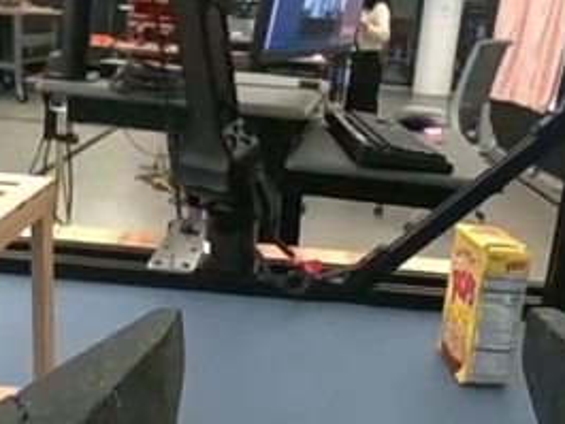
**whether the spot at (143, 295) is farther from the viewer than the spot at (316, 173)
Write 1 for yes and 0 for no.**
0

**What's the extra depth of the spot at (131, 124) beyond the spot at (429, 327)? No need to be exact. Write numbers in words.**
Four hundred fifty-nine millimetres

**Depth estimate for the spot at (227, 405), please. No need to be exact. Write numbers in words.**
Five hundred seventeen millimetres

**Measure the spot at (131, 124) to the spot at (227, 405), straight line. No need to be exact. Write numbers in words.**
Seven hundred nineteen millimetres

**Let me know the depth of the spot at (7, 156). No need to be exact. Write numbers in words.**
Four thousand three hundred eighty-two millimetres

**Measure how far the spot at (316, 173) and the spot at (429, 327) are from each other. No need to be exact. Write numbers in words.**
Four hundred sixty-seven millimetres

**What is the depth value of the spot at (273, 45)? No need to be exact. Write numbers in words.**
One thousand twenty-three millimetres

